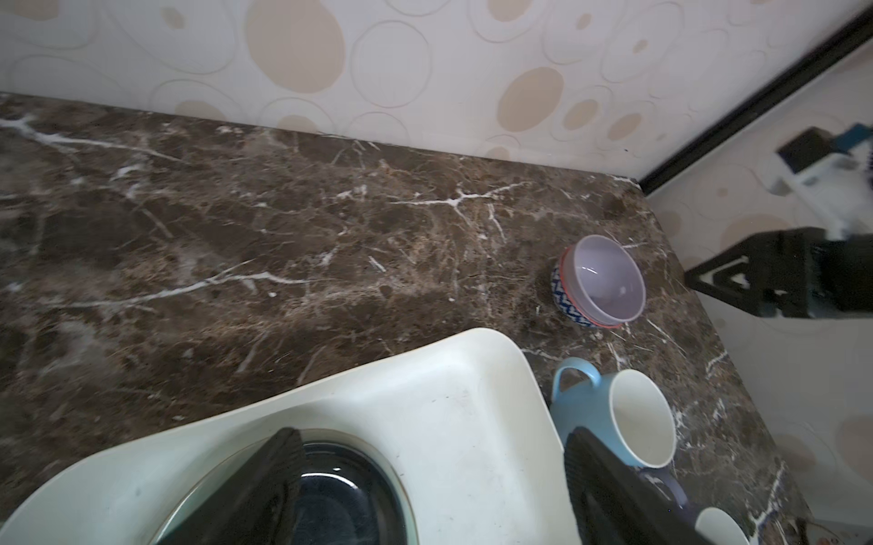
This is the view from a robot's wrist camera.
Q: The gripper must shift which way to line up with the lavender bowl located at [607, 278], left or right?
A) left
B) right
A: B) right
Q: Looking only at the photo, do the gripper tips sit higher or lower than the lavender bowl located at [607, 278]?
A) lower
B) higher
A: A) lower
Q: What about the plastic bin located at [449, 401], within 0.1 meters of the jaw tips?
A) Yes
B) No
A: B) No
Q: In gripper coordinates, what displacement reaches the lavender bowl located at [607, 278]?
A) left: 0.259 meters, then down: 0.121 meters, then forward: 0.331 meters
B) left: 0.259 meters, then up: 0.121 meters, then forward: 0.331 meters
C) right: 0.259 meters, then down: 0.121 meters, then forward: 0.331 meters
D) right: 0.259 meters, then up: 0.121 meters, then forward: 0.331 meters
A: C) right: 0.259 meters, then down: 0.121 meters, then forward: 0.331 meters
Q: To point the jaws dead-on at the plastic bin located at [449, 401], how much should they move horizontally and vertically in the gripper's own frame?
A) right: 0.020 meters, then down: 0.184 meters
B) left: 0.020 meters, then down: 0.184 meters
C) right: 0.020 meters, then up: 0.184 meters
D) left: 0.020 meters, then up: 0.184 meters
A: A) right: 0.020 meters, then down: 0.184 meters
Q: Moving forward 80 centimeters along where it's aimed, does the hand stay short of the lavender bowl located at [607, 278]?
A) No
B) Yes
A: A) No
